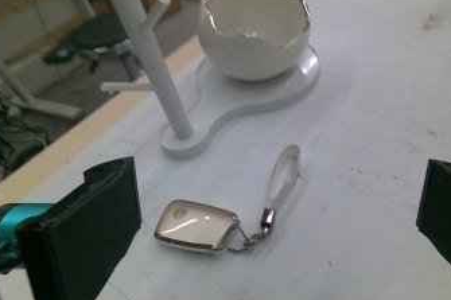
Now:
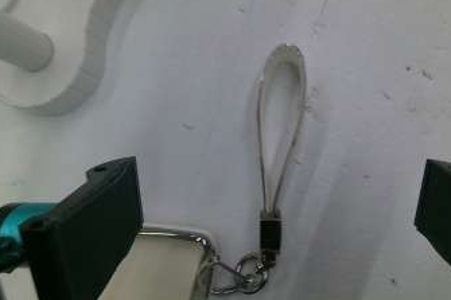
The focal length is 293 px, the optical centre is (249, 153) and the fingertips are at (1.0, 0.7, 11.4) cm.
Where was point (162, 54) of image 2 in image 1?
[238, 145]
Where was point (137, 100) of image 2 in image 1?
[220, 160]
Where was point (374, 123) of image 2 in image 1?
[331, 187]
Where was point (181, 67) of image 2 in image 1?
[244, 151]
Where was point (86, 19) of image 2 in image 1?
[211, 124]
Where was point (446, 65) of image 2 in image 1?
[370, 169]
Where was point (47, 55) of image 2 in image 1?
[189, 134]
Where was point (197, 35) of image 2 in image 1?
[255, 140]
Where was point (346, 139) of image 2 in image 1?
[316, 192]
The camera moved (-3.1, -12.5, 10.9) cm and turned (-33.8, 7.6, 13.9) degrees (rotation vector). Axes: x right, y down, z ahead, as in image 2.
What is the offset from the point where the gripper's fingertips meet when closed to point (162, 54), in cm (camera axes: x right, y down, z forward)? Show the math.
In image 1: (238, 145)
Lens distortion: small
With the camera's turn undone = (238, 145) rotated by (33.8, -7.6, -13.9) degrees = (164, -45)
Disparity in y = -45 − 54 = -99 px
Pixels from centre = -45 − 153 = -198 px
Depth = (focal length × move down − pixels from centre × move ahead) ÷ disparity = (293 × (-12.5) − (-198) × 10.9) ÷ (-99) = (-3662.5 − (-2158.2)) ÷ (-99) = -1504.3 ÷ (-99) = 15.2 cm
Right of the camera = (x − centre x) × depth ÷ focal length = (162 − 249) × 15.2 ÷ 293 = -4.5 cm
Down from the camera = (y − centre y) × depth ÷ focal length = (54 − 153) × 15.2 ÷ 293 = -5.1 cm
Offset = (right, down, depth) − fingertips = (-4.5, -5.1, 15.2) − (1.0, 0.7, 11.4) = (-5.5, -5.8, 3.8) cm
Between the fingers? no
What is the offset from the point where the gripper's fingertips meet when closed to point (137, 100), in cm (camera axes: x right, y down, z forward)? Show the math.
In image 1: (220, 160)
Lens distortion: small
With the camera's turn undone = (220, 160) rotated by (33.8, -7.6, -13.9) degrees = (149, -19)
Disparity in y = -19 − 100 = -119 px
Pixels from centre = -19 − 153 = -172 px
Depth = (focal length × move down − pixels from centre × move ahead) ÷ disparity = (293 × (-12.5) − (-172) × 10.9) ÷ (-119) = (-3662.5 − (-1874.8)) ÷ (-119) = -1787.7 ÷ (-119) = 15.0 cm
Right of the camera = (x − centre x) × depth ÷ focal length = (137 − 249) × 15.0 ÷ 293 = -5.7 cm
Down from the camera = (y − centre y) × depth ÷ focal length = (100 − 153) × 15.0 ÷ 293 = -2.7 cm
Offset = (right, down, depth) − fingertips = (-5.7, -2.7, 15.0) − (1.0, 0.7, 11.4) = (-6.7, -3.4, 3.6) cm
Between the fingers? no
